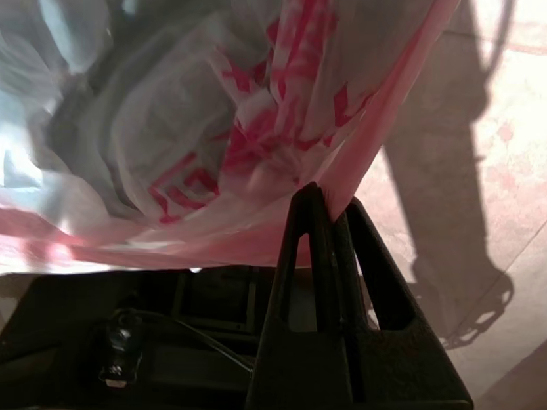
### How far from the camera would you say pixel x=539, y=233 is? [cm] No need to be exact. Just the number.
52

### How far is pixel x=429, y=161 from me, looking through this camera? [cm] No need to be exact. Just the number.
45

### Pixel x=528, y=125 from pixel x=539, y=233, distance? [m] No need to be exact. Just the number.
0.18

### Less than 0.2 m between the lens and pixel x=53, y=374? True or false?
False

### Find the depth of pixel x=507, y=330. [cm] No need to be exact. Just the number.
68

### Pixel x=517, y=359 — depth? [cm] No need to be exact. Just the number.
75

